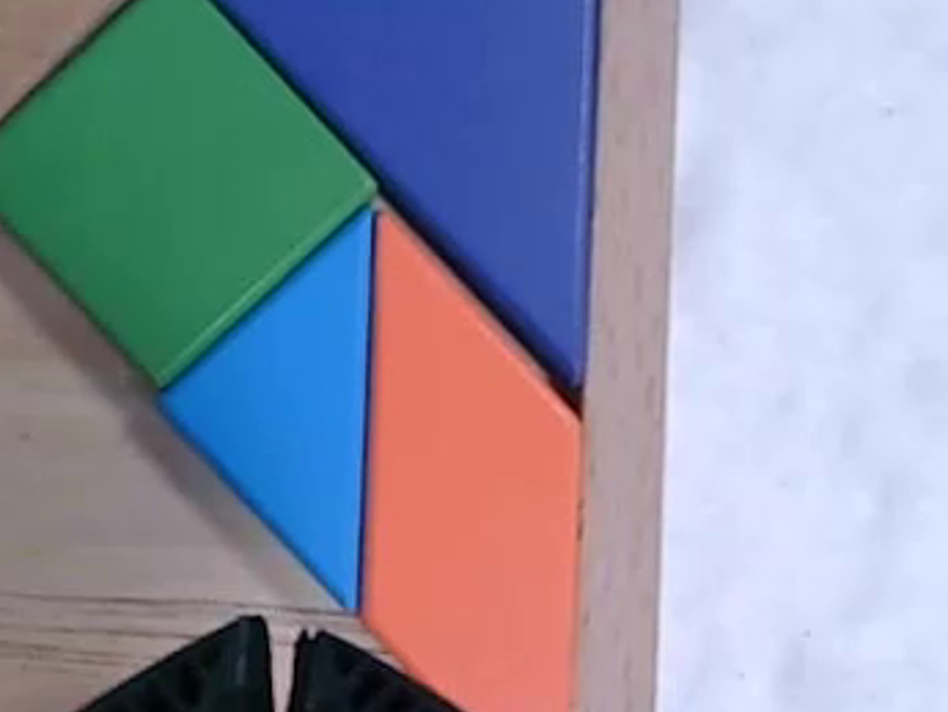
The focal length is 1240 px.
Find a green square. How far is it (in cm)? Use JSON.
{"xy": [171, 158], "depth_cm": 14.1}
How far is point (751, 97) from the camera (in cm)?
15.1
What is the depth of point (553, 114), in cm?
14.2
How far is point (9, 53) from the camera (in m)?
0.142
